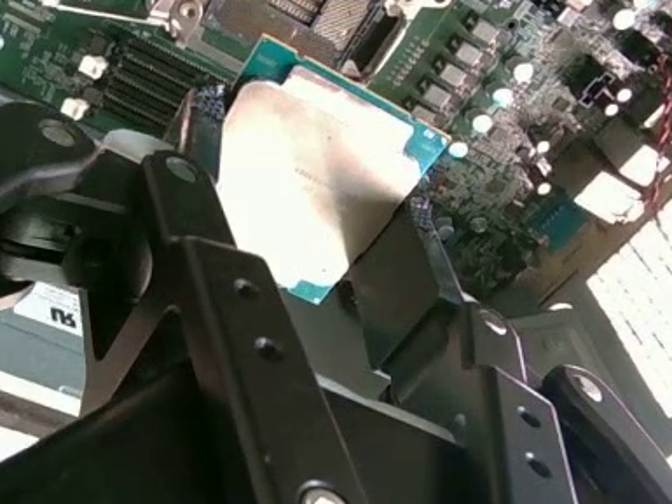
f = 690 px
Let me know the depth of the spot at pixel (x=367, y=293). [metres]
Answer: 0.154 m
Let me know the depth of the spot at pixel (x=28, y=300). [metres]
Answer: 0.203 m
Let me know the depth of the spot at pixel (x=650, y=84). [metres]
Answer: 0.295 m
